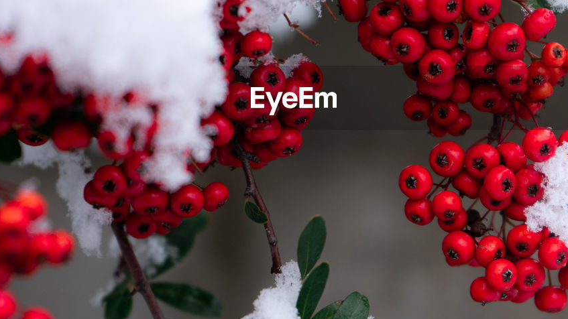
In camera coordinates, the cluster of red berries at [459, 51] has a depth of 16.8 cm.
The direct distance between the white snow cap at [566, 194] and the cluster of red berries at [459, 51] works out to 3.5 cm.
The scene depth at the white snow cap at [566, 194] is 16.4 cm.
Between the bright red berry cluster at [505, 206] and the spot at pixel [37, 33], the nearer to the camera turns out to be the spot at pixel [37, 33].
Measured from the camera, the farther of the spot at pixel [265, 88] and the spot at pixel [20, 263] is the spot at pixel [265, 88].
Relative to the camera, the berry stem at [149, 301] sits at a depth of 16.5 cm.
The z-distance from the camera to the spot at pixel [518, 232] is 16.8 cm.
A string stretched from the bright red berry cluster at [505, 206] to the berry stem at [149, 301] would measure 7.4 cm.
